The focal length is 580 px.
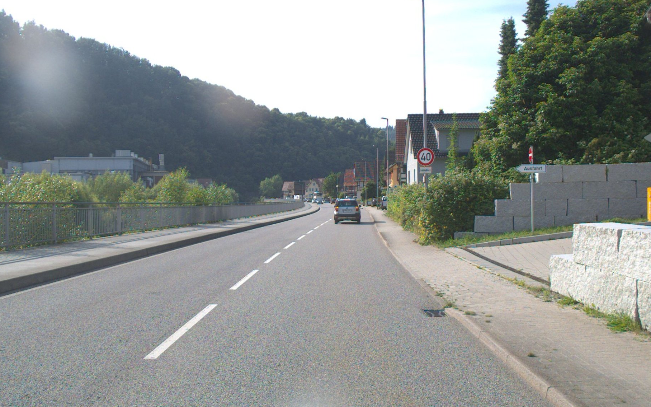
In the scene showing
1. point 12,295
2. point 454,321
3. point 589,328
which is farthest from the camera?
point 12,295

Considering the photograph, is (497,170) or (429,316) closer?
(429,316)

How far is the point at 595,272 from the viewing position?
7.38m

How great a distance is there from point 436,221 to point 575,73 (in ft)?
22.2

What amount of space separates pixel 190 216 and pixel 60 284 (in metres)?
21.0

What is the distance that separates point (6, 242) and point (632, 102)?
19.9 m

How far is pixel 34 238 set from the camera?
16289 mm

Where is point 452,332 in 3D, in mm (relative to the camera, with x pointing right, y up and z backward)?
(1513, -1467, -6899)

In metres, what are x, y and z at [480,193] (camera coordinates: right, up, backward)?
(5.12, 0.30, -19.01)

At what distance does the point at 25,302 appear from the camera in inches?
351

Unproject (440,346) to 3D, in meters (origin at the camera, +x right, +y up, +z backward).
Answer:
(1.24, -1.48, -6.26)

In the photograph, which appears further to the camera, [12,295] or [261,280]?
[261,280]

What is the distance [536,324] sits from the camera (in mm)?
6750

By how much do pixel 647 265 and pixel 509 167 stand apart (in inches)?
602

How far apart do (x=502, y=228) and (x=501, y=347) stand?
12.6 metres

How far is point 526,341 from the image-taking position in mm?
5984

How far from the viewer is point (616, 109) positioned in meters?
19.1

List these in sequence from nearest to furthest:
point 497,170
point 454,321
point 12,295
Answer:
1. point 454,321
2. point 12,295
3. point 497,170

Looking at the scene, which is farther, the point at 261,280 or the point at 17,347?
the point at 261,280

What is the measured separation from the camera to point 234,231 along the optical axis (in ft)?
92.7

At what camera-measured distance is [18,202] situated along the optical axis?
17.0 meters

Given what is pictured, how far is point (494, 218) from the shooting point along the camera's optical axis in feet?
59.9

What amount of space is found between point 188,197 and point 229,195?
581cm
